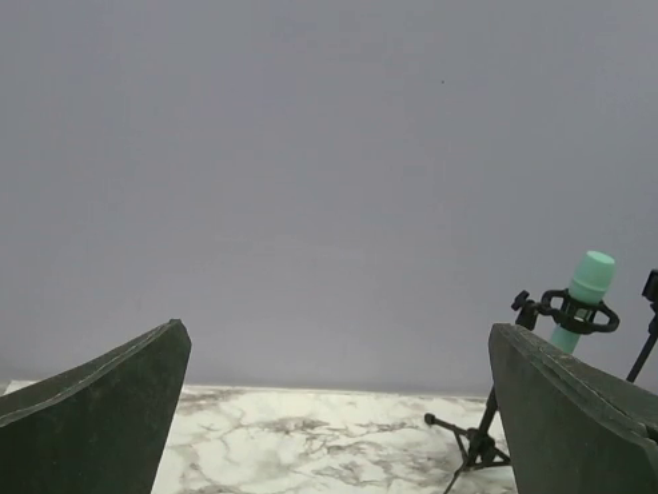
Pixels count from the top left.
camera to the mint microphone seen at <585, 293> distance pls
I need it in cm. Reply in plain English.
It's about 62.6cm away.

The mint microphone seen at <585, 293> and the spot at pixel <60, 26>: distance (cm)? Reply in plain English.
I get 67.3cm.

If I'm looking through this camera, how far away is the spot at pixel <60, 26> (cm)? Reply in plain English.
The spot at pixel <60, 26> sits about 58.7cm away.

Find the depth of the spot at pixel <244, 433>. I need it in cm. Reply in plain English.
I'd say 71.3cm.

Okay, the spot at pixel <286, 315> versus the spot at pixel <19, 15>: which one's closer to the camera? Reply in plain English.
The spot at pixel <19, 15> is the nearer one.

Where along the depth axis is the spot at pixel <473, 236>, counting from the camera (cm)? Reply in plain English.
About 78.2cm.

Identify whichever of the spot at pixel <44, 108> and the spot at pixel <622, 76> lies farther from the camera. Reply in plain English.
That would be the spot at pixel <622, 76>.

